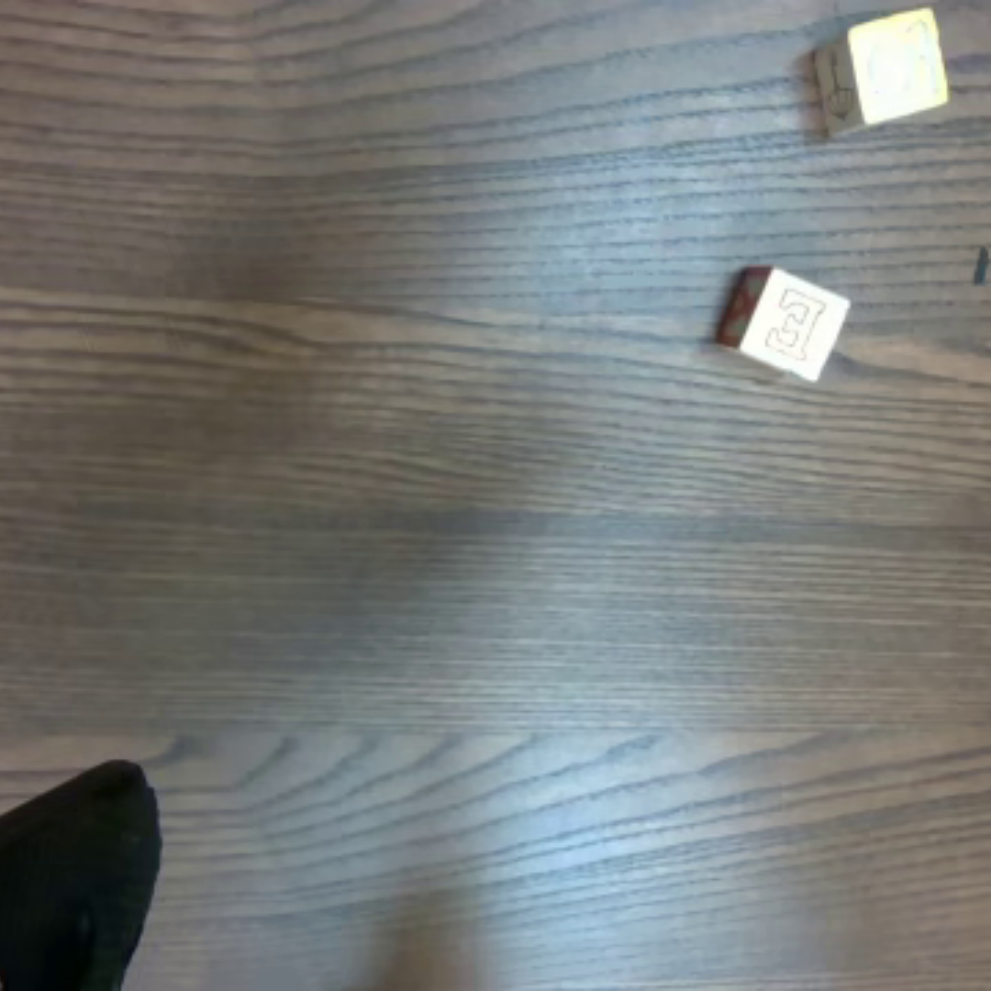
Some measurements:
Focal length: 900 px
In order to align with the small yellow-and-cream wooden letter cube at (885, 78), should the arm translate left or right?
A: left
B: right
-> B: right
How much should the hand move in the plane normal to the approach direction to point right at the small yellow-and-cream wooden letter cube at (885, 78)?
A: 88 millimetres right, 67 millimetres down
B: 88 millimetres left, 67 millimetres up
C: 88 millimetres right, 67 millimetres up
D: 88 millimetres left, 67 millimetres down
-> C: 88 millimetres right, 67 millimetres up
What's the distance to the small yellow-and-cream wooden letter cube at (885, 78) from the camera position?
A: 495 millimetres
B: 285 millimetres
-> B: 285 millimetres
